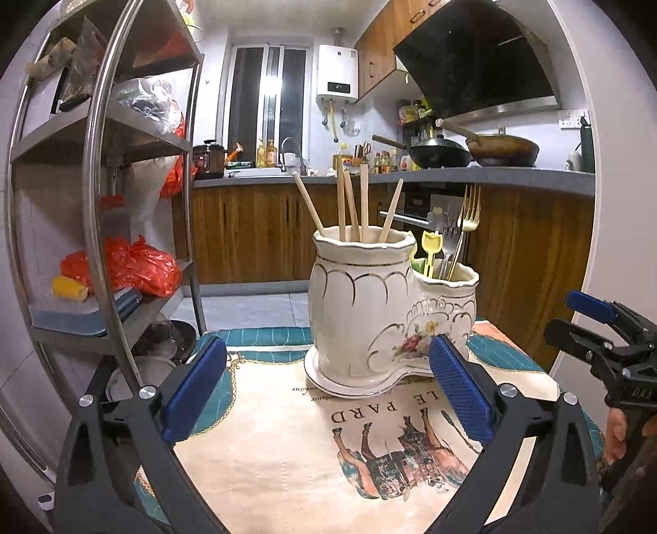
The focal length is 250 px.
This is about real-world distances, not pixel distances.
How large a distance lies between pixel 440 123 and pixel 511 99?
0.61 m

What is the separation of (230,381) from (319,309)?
0.13 meters

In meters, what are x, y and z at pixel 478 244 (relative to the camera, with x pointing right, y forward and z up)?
(0.423, 0.609, 0.070)

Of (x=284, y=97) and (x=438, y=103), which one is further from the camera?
(x=284, y=97)

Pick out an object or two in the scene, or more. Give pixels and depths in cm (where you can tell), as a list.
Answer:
- white double ceramic utensil holder (370, 312): 17.9 cm
- steel shelf rack (93, 205)

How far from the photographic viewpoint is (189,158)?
73.4 cm

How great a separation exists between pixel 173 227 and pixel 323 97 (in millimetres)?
1584

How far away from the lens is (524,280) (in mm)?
455

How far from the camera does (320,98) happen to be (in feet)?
5.93

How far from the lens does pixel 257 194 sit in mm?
1495

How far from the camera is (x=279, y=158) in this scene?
197.9 cm

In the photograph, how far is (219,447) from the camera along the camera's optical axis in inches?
5.97

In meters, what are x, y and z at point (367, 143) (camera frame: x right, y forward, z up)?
(0.340, 1.857, 1.026)

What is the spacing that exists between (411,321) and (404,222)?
31.85 inches

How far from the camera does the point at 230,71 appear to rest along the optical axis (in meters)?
1.71

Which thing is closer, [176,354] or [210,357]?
[210,357]

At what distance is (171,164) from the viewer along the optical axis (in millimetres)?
766

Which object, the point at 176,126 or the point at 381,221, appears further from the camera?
the point at 381,221
